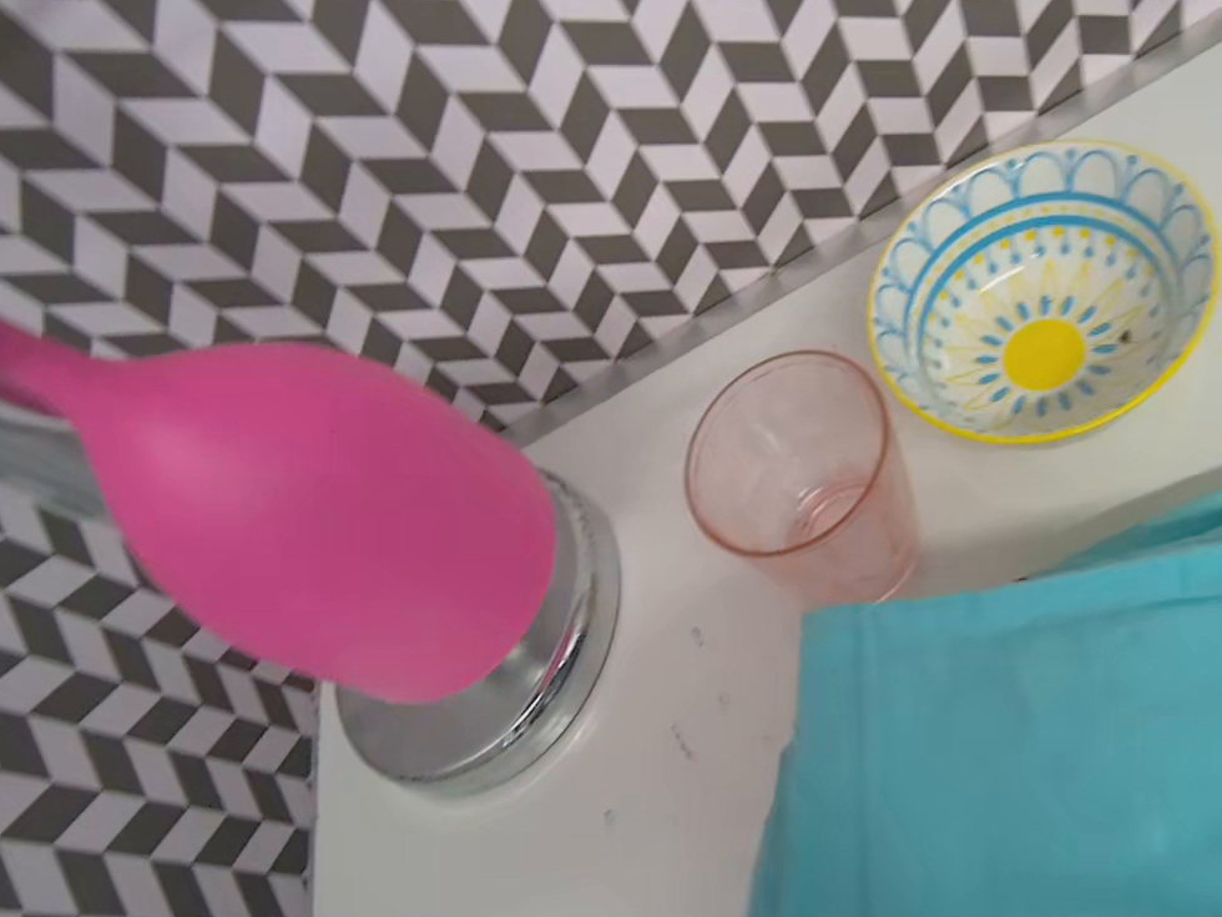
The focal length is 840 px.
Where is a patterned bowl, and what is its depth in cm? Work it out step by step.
Location: (1049, 271)
Edge pixels: (999, 157), (1089, 428)
Size in the image = √((1089 - 999)² + (428 - 157)²) = 286 px
True size ≈ 11.0 cm
Depth = focal length · true size / size in the image = 840 · 11.0 / 286 = 32.3 cm
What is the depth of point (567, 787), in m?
0.36
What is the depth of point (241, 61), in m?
0.30
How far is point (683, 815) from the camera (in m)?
0.33
